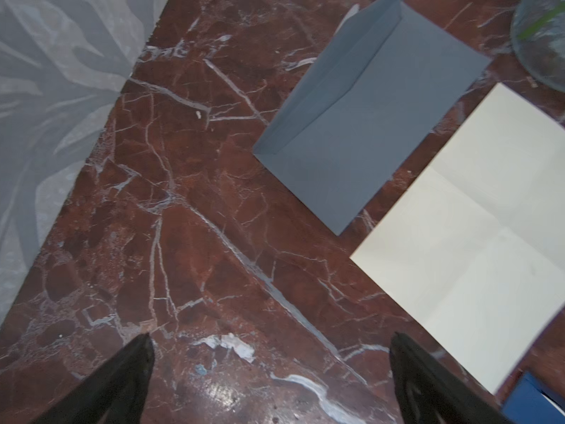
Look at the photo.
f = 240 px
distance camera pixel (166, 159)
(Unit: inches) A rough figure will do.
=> About 9 in
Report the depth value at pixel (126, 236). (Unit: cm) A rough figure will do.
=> About 23 cm
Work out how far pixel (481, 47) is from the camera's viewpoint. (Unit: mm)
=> About 245 mm
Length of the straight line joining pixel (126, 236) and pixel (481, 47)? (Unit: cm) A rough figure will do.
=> About 39 cm
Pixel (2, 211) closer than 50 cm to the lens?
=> Yes
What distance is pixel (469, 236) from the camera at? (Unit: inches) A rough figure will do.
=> About 8 in
